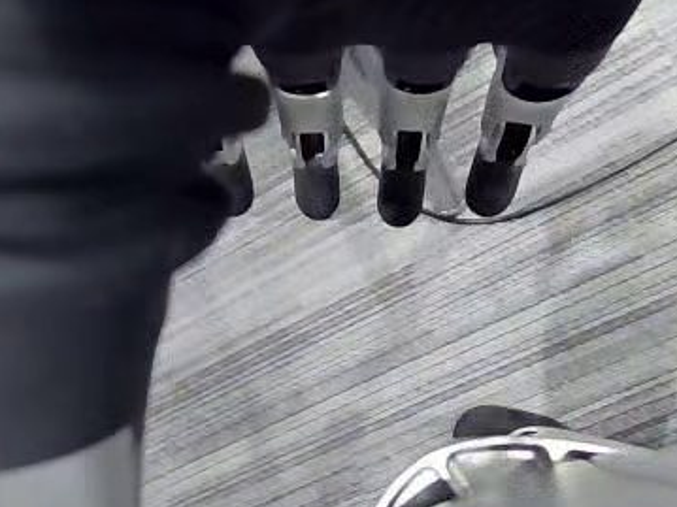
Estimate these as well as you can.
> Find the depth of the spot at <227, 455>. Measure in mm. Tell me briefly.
That's 607 millimetres.
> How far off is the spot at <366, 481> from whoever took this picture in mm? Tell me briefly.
The spot at <366, 481> sits about 569 millimetres away.
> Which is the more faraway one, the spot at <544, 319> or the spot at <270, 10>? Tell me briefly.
The spot at <544, 319>, I'd say.
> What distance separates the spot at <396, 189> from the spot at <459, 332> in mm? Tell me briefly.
Just about 419 millimetres.
